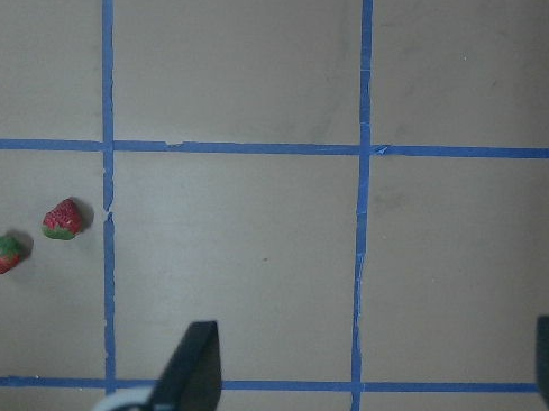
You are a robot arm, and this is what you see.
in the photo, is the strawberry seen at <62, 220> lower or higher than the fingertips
Higher.
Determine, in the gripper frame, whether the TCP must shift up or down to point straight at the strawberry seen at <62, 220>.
Down.
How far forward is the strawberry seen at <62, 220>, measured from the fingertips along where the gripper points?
306 millimeters.
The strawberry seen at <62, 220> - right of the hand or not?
No.
